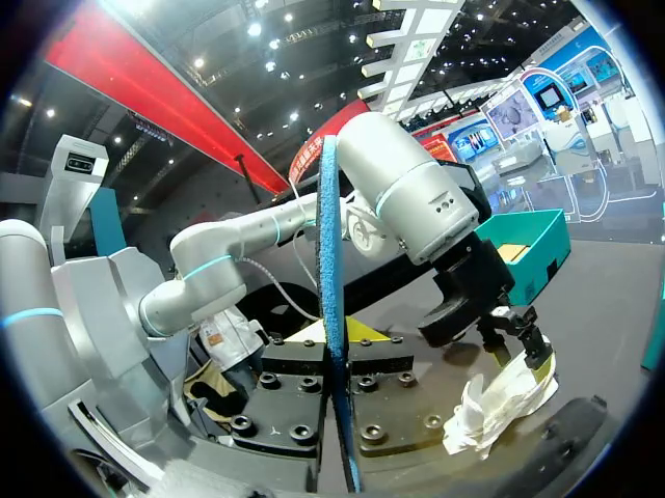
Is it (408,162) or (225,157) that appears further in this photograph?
(225,157)

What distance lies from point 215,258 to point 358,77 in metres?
7.00

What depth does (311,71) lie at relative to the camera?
14.863 feet

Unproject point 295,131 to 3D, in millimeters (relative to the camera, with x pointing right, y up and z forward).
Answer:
(-1300, 3372, 6212)

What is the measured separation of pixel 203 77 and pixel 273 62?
5.710 feet

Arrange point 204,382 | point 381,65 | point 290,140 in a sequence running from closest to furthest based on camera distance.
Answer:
point 204,382
point 381,65
point 290,140

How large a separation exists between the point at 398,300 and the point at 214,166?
676.8 centimetres

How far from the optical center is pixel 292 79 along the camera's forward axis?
179.06 inches

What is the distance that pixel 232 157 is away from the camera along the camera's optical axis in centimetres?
577.1

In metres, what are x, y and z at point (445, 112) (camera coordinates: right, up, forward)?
(3.932, 4.631, 6.381)

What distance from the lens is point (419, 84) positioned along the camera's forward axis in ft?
18.54

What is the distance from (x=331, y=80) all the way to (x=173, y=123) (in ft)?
14.48

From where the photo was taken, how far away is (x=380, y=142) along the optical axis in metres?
0.22

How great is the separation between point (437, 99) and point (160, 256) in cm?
1053.0

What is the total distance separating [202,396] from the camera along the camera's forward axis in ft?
3.97

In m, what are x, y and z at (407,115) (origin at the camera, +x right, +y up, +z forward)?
(2.419, 4.255, 6.455)

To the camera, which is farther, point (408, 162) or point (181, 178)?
point (181, 178)

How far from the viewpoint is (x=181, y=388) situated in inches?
15.19

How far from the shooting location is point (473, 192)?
2.64 metres

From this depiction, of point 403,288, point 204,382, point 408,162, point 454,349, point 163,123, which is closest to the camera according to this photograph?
point 408,162

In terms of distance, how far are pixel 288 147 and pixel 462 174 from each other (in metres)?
5.46

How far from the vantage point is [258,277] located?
8.765 feet

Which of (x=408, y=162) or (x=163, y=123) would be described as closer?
(x=408, y=162)
